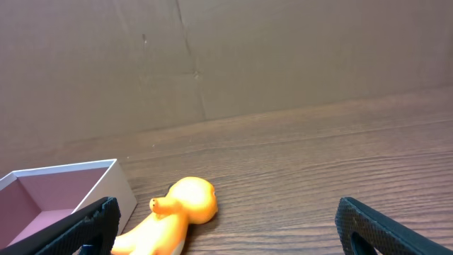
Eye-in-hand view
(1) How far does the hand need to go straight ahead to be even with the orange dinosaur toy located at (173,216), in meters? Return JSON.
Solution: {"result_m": 0.130}
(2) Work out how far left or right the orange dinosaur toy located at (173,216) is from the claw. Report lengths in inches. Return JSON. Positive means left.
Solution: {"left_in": 2.4}
